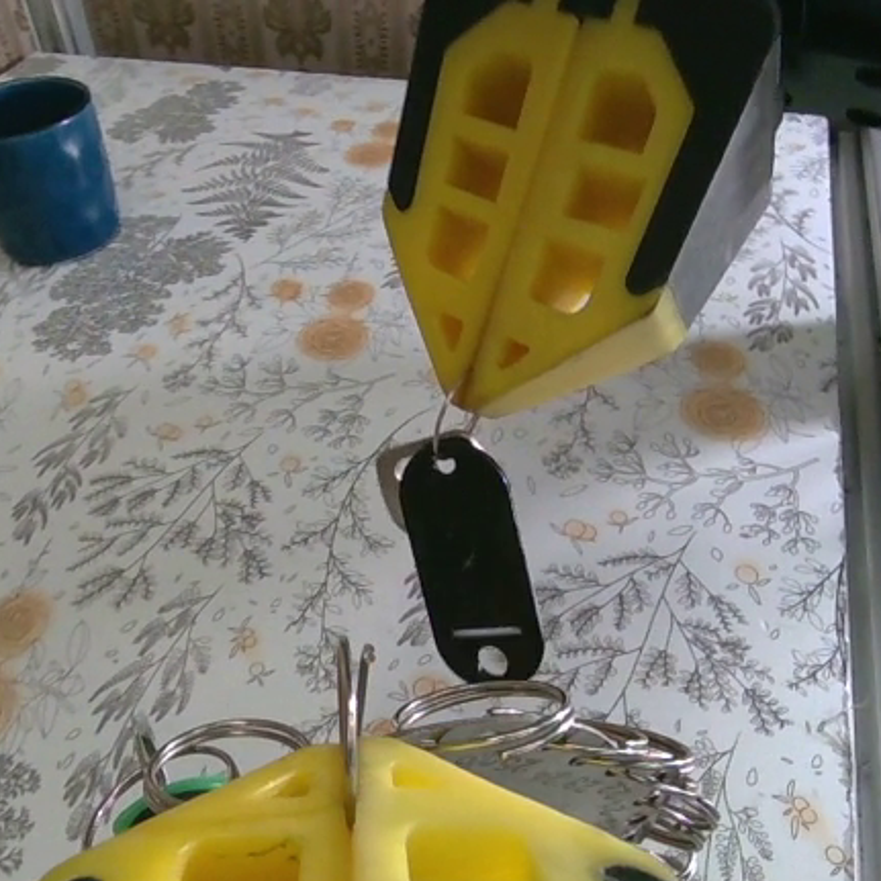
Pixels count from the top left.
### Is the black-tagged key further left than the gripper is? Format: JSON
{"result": false}

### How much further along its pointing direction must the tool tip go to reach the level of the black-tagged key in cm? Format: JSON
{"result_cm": 5.8}

